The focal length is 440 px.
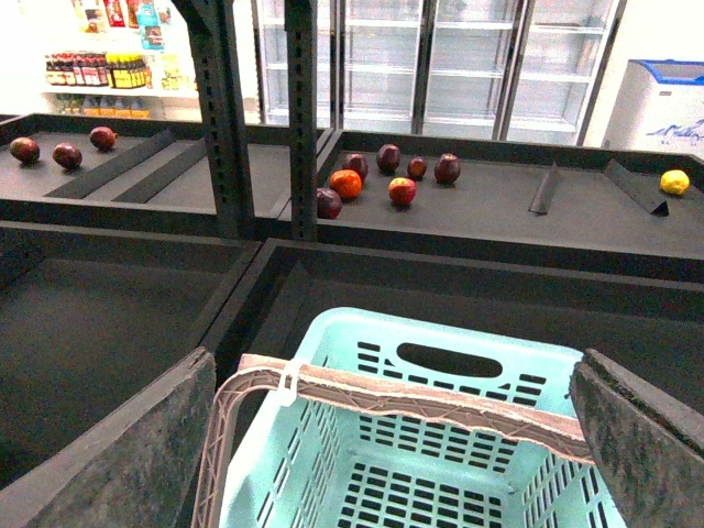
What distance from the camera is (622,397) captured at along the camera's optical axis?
3.24 inches

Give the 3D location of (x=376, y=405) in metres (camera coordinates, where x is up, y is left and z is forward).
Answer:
(-0.072, -0.013, 0.231)

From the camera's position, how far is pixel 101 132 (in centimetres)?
146.6

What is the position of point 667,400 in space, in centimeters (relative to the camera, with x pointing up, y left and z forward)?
(-2.4, -5.7, 7.9)

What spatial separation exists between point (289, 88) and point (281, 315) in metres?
0.365

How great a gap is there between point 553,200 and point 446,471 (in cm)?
98.5

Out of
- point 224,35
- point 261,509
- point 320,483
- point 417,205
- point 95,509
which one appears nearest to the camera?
point 95,509

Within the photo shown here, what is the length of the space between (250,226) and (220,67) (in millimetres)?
306

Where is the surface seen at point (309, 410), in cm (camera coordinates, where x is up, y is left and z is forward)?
(-13.4, 3.9, 41.3)

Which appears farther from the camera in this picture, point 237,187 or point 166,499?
point 237,187

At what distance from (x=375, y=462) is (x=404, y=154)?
121.2 cm

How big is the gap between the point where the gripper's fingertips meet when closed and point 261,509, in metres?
0.285

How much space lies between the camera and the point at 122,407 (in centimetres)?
7.5

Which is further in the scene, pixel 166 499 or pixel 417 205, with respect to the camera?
pixel 417 205

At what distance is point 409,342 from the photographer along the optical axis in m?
0.469

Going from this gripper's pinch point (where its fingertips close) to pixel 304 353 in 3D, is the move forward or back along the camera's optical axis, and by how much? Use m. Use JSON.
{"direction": "forward", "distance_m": 0.338}

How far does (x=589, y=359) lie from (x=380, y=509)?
45.4 centimetres

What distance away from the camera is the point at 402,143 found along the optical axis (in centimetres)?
152.4

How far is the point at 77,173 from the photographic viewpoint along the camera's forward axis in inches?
52.14

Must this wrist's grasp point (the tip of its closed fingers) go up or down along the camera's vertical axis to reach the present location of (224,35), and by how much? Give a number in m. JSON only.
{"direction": "up", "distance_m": 0.394}

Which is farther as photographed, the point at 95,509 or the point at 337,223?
the point at 337,223

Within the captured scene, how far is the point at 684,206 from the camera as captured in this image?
123.6 cm

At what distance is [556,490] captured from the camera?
1.332ft

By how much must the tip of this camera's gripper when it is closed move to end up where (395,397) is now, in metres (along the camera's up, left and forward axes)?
(-0.045, -0.014, 0.124)

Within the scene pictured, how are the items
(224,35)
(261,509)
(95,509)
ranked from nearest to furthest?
(95,509) < (261,509) < (224,35)

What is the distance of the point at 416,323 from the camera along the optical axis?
0.464m
